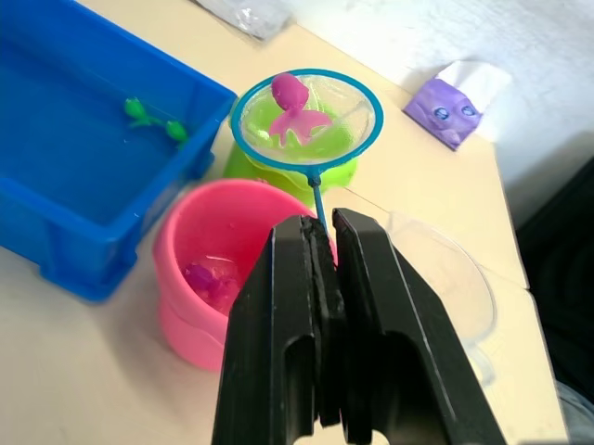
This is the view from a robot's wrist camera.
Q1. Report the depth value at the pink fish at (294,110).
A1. around 18.2 cm

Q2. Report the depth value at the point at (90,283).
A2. around 24.8 cm

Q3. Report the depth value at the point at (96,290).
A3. around 24.8 cm

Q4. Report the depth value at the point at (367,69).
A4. around 72.9 cm

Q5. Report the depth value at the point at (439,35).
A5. around 67.7 cm

